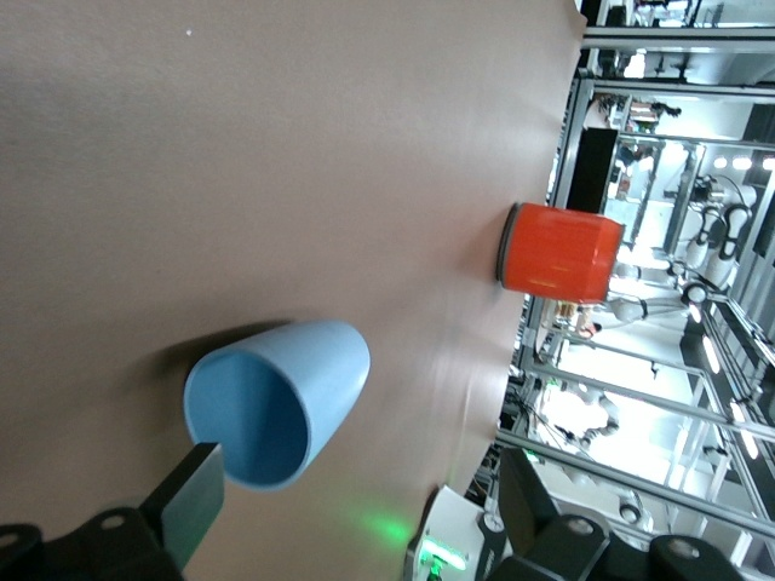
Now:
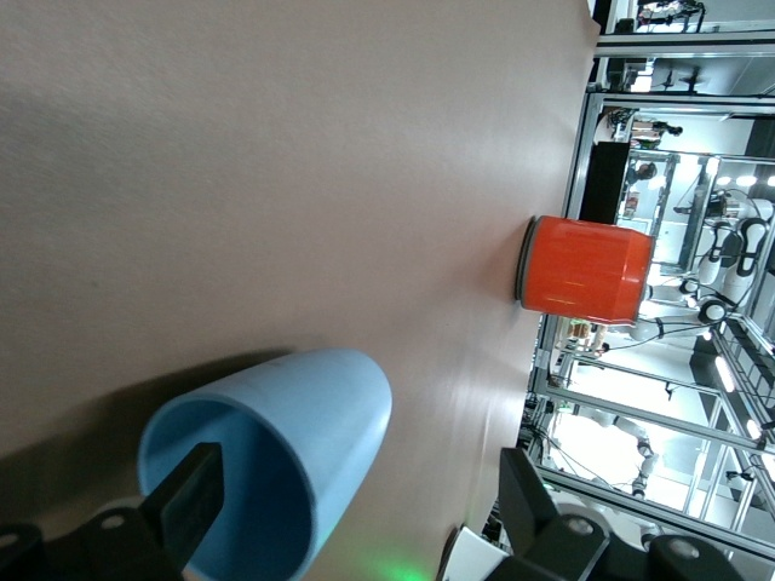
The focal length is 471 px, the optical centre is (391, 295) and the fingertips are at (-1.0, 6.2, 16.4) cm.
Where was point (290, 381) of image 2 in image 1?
[292, 343]
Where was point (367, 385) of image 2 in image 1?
[349, 348]
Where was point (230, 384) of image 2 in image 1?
[250, 343]
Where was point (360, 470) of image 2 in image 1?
[341, 413]
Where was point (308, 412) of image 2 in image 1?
[303, 365]
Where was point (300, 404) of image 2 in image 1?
[298, 359]
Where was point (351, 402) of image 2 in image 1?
[337, 358]
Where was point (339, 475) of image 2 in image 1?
[327, 408]
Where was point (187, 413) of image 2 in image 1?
[216, 364]
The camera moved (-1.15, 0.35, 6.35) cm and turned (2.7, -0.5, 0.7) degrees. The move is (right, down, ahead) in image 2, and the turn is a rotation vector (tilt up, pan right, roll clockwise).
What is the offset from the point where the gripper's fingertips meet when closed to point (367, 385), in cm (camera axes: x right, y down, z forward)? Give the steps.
In image 1: (349, 348)
Lens distortion: small
Without the rotation = (349, 348) rotated by (-2.7, 0.5, -0.7) degrees = (354, 371)
Disparity in y = 371 - 385 = -14 px
Pixels from centre = 371 - 295 = 76 px
Depth = (focal length * move down - pixels from centre * move ahead) / disparity = (471 * 0.35 - 76 * 6.35) / (-14) = (164.85 - 482.6) / (-14) = -317.75 / (-14) = 22.7 cm
Right of the camera = (x - centre x) * depth / focal length = (367 - 391) * 22.7 / 471 = -1.2 cm
Down from the camera = (y - centre y) * depth / focal length = (385 - 295) * 22.7 / 471 = 4.3 cm
Offset = (right, down, depth) - fingertips = (-1.2, 4.3, 22.7) - (-1.0, 6.2, 16.4) = (-0.2, -1.9, 6.3) cm
Would closing now pinch that exact spot? no
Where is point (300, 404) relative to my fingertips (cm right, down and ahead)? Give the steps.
In image 1: (298, 359)
Lens distortion: small, but the point shifts too little to triangulate reliably
Depth by eye ≈ 17.0 cm
Right of the camera = (x - centre x) * depth / focal length = (300 - 391) * 17.0 / 471 = -3.3 cm
Down from the camera = (y - centre y) * depth / focal length = (404 - 295) * 17.0 / 471 = 3.9 cm
Offset = (right, down, depth) - fingertips = (-3.3, 3.9, 17.0) - (-1.0, 6.2, 16.4) = (-2.3, -2.3, 0.6) cm
Would closing now pinch that exact spot? no
